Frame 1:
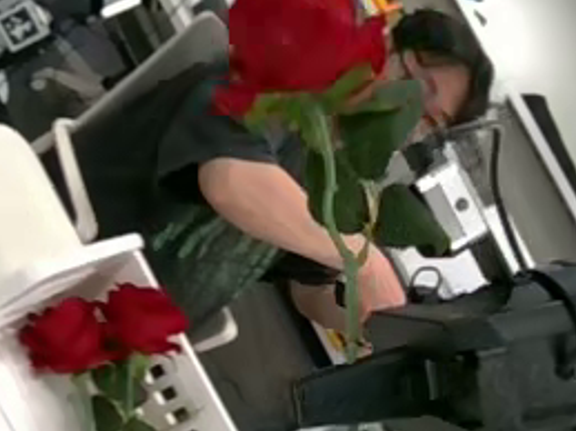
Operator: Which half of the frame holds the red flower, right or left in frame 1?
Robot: Left.
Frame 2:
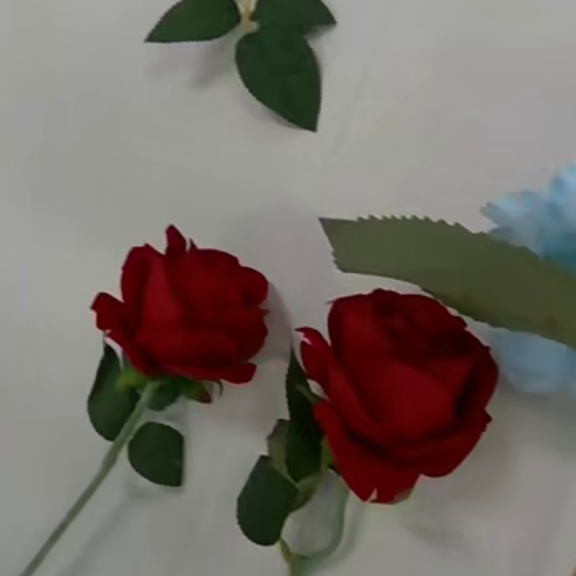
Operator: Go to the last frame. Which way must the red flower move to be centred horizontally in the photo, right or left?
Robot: Left.
